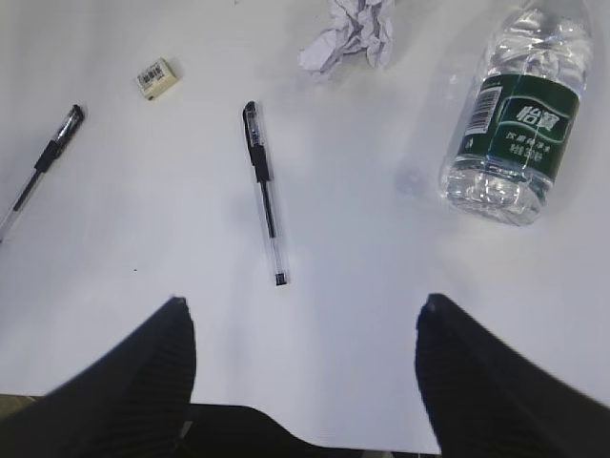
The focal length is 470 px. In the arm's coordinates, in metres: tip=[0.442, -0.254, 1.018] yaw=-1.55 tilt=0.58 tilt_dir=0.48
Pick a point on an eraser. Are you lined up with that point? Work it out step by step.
Eraser: pixel (157, 78)
Spot straight below the gripper: (384, 270)
Error right in the image: about -0.191 m
Error up in the image: about 0.165 m
Image right, in the arm's axes = (cos(yaw), sin(yaw)) = (cos(-1.55), sin(-1.55)) = (0.021, -1.000)
Image up, in the arm's axes = (-sin(yaw), cos(yaw)) = (1.000, 0.021)
Move = error right * image right + error up * image up = -0.191 * (0.021, -1.000) + 0.165 * (1.000, 0.021) = (0.161, 0.194) m
Target = tip + move = (0.442, -0.254) + (0.161, 0.194) = (0.603, -0.060) m
Length of the move = sqrt(0.161^2 + 0.194^2) = 0.252 m
Lined up (within 0.02 m)? 0.252 >= 0.02, so no
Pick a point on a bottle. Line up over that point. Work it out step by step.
Bottle: pixel (514, 125)
Spot straight below the gripper: (384, 270)
Error right in the image: about 0.083 m
Error up in the image: about 0.088 m
Image right, in the arm's axes = (cos(yaw), sin(yaw)) = (cos(-1.55), sin(-1.55)) = (0.021, -1.000)
Image up, in the arm's axes = (-sin(yaw), cos(yaw)) = (1.000, 0.021)
Move = error right * image right + error up * image up = 0.083 * (0.021, -1.000) + 0.088 * (1.000, 0.021) = (0.090, -0.081) m
Target = tip + move = (0.442, -0.254) + (0.090, -0.081) = (0.532, -0.335) m
Length of the move = sqrt(0.090^2 + (-0.081)^2) = 0.121 m
Lined up to begin with (within 0.02 m)? 0.121 >= 0.02, so no
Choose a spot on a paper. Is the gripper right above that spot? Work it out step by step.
Paper: pixel (353, 32)
Spot straight below the gripper: (384, 270)
Error right in the image: about -0.016 m
Error up in the image: about 0.170 m
Image right, in the arm's axes = (cos(yaw), sin(yaw)) = (cos(-1.55), sin(-1.55)) = (0.021, -1.000)
Image up, in the arm's axes = (-sin(yaw), cos(yaw)) = (1.000, 0.021)
Move = error right * image right + error up * image up = -0.016 * (0.021, -1.000) + 0.170 * (1.000, 0.021) = (0.170, 0.020) m
Target = tip + move = (0.442, -0.254) + (0.170, 0.020) = (0.612, -0.234) m
Length of the move = sqrt(0.170^2 + 0.020^2) = 0.171 m
Lined up (within 0.02 m)? 0.171 >= 0.02, so no
